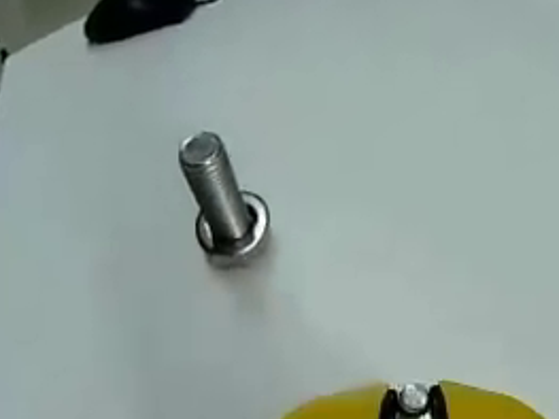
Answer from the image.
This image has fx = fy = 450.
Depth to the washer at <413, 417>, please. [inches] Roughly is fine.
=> 5 inches
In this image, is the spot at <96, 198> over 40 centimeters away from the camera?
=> no
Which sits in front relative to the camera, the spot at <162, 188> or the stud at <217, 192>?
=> the stud at <217, 192>
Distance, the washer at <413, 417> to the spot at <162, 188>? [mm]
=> 190 millimeters
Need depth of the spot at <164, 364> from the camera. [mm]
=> 193 millimeters
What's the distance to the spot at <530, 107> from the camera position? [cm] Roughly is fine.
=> 25 centimeters
